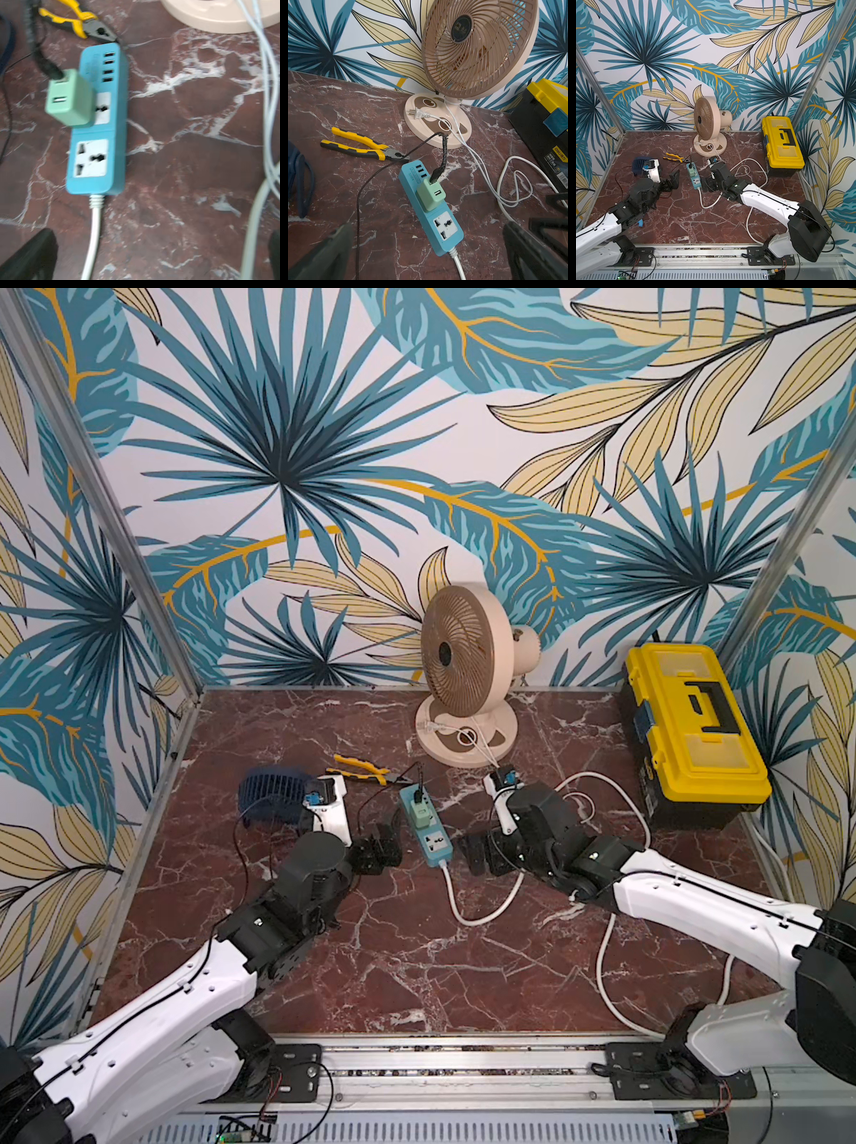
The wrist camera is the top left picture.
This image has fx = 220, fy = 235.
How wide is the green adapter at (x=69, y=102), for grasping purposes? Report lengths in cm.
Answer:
The green adapter at (x=69, y=102): about 4.5 centimeters.
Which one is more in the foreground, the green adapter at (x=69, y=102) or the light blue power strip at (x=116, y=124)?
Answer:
Pretty sure it's the green adapter.
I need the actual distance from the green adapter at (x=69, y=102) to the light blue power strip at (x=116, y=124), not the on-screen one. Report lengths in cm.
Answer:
Looks like 5.4 centimeters.
